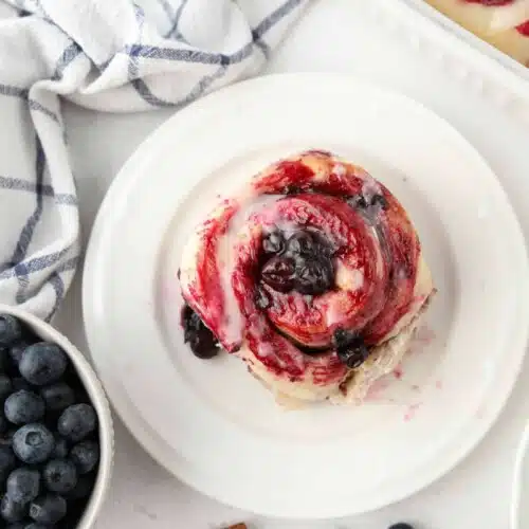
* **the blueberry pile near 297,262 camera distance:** 62.1 cm.
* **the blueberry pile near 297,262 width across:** 3.1 cm.
